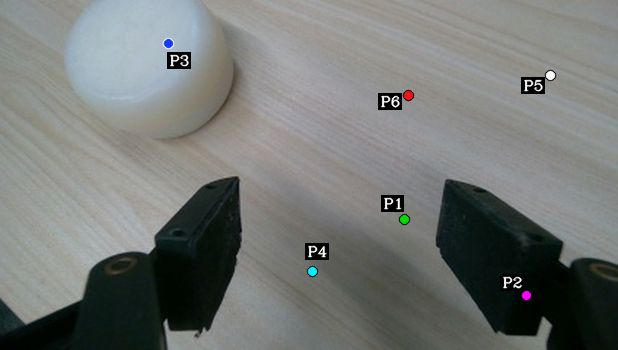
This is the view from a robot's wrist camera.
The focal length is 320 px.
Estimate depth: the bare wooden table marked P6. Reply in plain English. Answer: 5.6 in, roughly.
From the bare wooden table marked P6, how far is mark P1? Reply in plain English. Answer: roughly 2.2 in
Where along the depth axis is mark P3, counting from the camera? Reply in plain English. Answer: Around 4.9 in.
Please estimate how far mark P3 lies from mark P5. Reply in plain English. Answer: Approximately 6.4 in.
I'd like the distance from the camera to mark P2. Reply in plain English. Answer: 2.6 in from the camera.
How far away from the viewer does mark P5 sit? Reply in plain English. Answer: That's 5.4 in.
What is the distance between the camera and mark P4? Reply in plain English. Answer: Its depth is about 5.0 in.
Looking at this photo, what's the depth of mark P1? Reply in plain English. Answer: Depth: 5.1 in.
